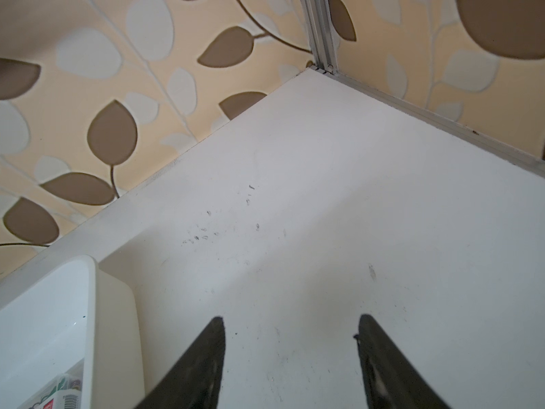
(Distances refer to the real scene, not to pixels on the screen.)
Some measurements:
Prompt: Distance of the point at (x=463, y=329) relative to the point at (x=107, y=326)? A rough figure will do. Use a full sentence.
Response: The actual distance between the point at (x=107, y=326) and the point at (x=463, y=329) is close to 30 centimetres.

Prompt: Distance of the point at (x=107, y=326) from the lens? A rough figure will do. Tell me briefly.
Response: The point at (x=107, y=326) sits 23 centimetres from the camera.

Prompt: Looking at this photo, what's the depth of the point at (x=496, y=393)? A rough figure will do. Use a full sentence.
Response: The point at (x=496, y=393) appears at a camera distance of 14 centimetres.

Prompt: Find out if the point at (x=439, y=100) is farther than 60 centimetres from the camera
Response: no

